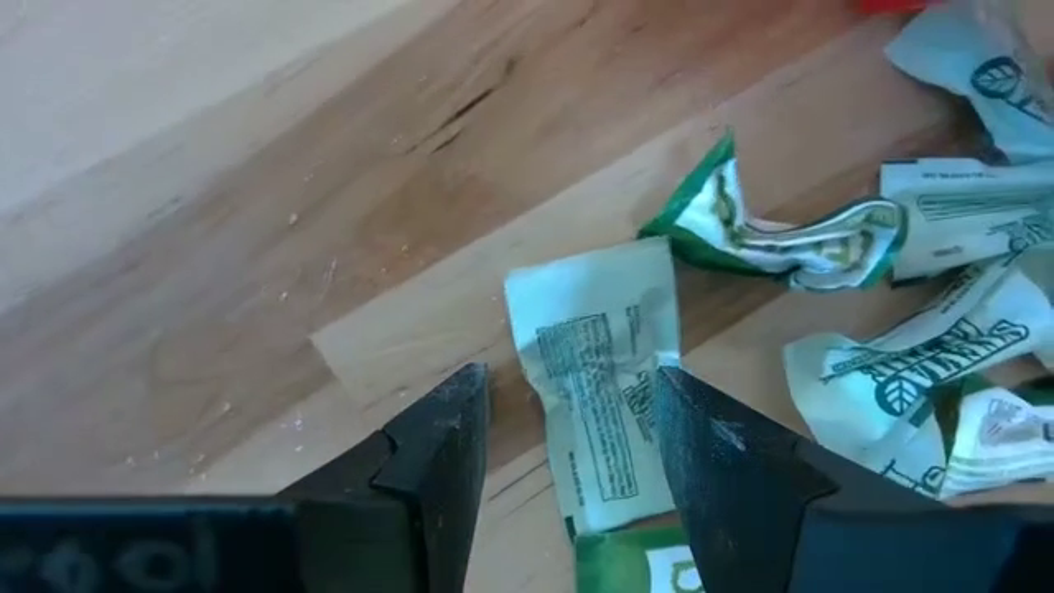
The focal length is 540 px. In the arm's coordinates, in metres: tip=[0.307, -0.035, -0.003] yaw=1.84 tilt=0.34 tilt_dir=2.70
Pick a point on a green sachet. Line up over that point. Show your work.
Green sachet: at (832, 254)
Going straight down, the gripper lands at: (580, 394)
Error right in the picture ~ 0.046 m
Error up in the picture ~ 0.029 m
Picture right, in the arm's axes = (cos(yaw), sin(yaw)) = (cos(1.84), sin(1.84)) = (-0.266, 0.964)
Picture up, in the arm's axes = (-sin(yaw), cos(yaw)) = (-0.964, -0.266)
Move = error right * picture right + error up * picture up = 0.046 * (-0.266, 0.964) + 0.029 * (-0.964, -0.266) = (-0.040, 0.037) m
Goal = tip + move = (0.307, -0.035) + (-0.040, 0.037) = (0.267, 0.002) m
Distance to move = sqrt((-0.040)**2 + 0.037**2) = 0.054 m
Lined up before moving (within 0.02 m)? 0.054 >= 0.02, so no
